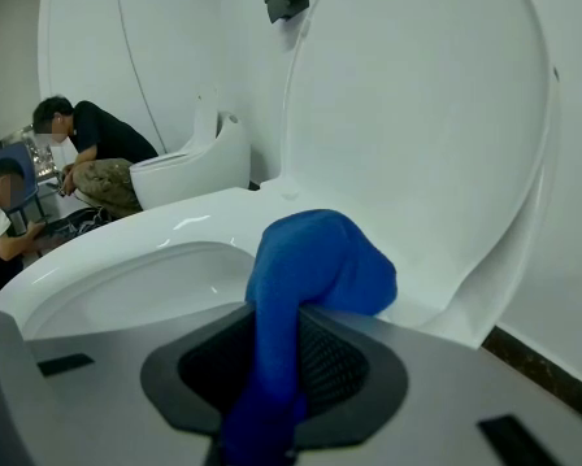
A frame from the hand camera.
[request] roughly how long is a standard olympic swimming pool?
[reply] 50 metres
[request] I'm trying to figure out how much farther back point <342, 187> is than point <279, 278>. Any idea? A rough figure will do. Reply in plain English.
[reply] About 168 mm further away.
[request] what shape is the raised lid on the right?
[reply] a rounded oval
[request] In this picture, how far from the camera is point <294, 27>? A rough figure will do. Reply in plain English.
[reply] Around 543 mm.
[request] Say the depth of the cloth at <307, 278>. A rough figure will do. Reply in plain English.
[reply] 111 mm, roughly.
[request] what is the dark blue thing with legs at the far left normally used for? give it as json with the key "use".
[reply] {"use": "sitting on"}
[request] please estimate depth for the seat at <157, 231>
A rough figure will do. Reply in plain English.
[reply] Looks like 262 mm.
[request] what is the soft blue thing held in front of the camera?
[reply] a blue cloth
